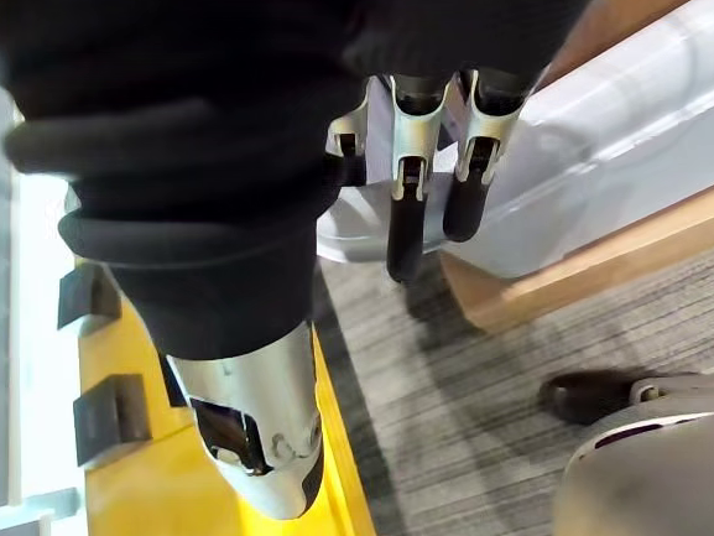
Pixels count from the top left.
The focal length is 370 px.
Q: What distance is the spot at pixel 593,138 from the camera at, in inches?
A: 7.3 in
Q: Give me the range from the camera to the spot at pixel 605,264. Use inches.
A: 16.7 in
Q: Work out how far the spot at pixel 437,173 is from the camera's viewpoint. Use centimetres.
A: 13.3 cm
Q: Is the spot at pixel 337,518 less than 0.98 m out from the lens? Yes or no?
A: yes
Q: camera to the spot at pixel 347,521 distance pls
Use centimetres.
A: 42.9 cm
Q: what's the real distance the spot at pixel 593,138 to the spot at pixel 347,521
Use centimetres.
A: 45.0 cm
